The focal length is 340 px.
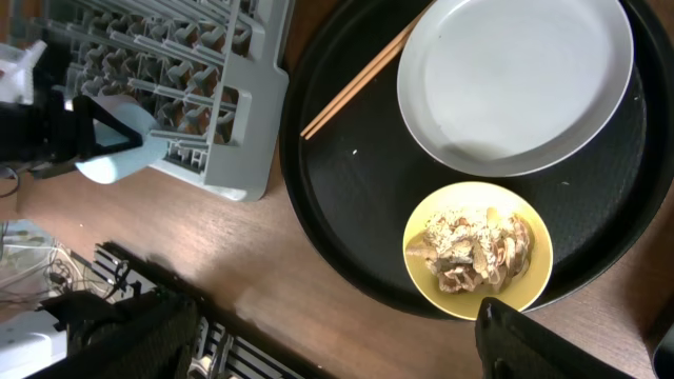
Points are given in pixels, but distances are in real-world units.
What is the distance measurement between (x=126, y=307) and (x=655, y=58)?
2.043 ft

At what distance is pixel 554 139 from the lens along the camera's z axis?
305 mm

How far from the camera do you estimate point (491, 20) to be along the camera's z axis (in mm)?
324

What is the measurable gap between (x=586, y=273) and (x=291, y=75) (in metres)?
0.371

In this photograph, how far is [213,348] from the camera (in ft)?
1.579

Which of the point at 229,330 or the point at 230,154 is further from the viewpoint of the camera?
the point at 229,330

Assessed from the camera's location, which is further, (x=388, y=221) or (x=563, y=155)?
(x=388, y=221)

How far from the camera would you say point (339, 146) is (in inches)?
15.93

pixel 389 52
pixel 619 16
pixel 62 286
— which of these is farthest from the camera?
pixel 62 286

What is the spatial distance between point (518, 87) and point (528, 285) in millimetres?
180

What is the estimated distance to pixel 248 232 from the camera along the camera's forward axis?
475 mm

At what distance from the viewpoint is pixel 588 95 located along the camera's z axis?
29.1 centimetres

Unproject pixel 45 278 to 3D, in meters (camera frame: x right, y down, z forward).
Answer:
(-1.629, 0.509, 1.913)

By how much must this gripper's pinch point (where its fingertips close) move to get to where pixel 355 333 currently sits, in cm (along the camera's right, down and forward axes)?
(2.6, 13.7, 31.0)

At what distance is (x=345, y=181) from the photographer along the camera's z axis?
402mm

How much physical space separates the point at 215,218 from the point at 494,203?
37.3 cm

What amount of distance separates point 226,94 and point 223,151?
0.061 metres

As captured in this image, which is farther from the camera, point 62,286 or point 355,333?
point 62,286

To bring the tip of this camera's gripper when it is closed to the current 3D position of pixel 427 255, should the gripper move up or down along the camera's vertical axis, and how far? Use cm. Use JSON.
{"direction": "down", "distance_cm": 2.9}

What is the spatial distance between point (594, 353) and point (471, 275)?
4.85 inches

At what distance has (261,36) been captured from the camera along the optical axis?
0.381 m

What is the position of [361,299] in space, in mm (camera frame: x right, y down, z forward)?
(33, 130, 400)

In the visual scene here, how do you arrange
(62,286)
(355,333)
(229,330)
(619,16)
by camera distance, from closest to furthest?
(619,16) < (355,333) < (229,330) < (62,286)

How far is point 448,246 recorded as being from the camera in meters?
0.329

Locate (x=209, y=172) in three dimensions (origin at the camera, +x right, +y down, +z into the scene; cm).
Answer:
(-13.4, -1.8, 36.7)

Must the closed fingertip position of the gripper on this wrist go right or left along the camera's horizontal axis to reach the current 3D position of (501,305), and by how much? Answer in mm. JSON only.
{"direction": "right", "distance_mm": 42}

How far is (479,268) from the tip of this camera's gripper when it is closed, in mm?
253
